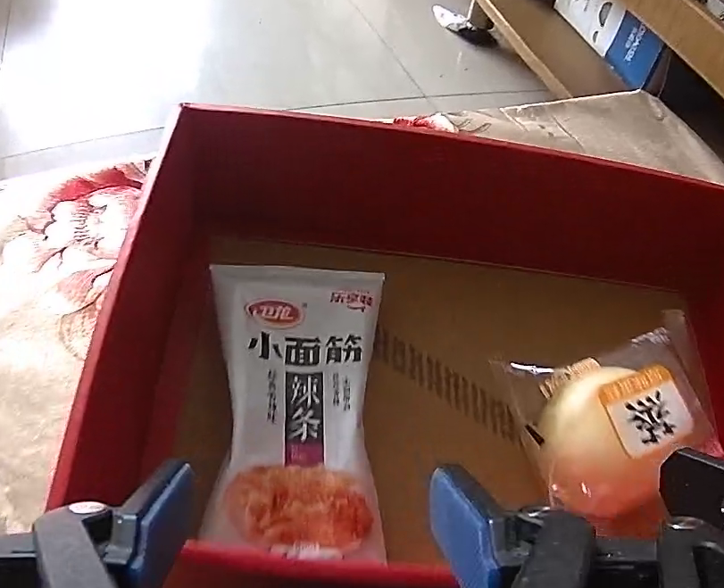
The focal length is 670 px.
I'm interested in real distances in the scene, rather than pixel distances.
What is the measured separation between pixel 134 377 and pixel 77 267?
0.317 ft

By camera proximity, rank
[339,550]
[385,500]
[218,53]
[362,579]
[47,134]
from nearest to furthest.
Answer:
[362,579] → [339,550] → [385,500] → [47,134] → [218,53]

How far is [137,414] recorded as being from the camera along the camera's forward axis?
0.734 feet

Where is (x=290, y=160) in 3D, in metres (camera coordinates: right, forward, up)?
(-0.030, 0.279, 0.057)

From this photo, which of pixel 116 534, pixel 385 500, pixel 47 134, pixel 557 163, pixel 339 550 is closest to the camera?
pixel 116 534

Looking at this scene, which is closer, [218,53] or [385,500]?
[385,500]

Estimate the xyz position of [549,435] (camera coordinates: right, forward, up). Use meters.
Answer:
(0.070, 0.237, -0.052)

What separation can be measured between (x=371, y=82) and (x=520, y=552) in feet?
2.898

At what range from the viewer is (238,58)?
917mm

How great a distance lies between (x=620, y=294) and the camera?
32.2cm

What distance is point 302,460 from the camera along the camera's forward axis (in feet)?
0.739

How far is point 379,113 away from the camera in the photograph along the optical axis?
0.863m

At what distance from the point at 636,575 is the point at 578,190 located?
22.6 centimetres

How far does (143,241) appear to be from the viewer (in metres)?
0.224

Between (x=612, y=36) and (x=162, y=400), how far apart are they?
0.765m

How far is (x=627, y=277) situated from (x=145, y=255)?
0.771 feet

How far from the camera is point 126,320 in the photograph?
21.0 centimetres

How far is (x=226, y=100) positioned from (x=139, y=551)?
2.691 ft

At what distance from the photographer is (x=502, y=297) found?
1.014 ft

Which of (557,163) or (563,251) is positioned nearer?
(557,163)

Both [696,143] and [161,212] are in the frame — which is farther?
[696,143]

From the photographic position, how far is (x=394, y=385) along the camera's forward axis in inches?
10.71

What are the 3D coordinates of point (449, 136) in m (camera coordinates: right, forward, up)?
(0.037, 0.272, 0.066)
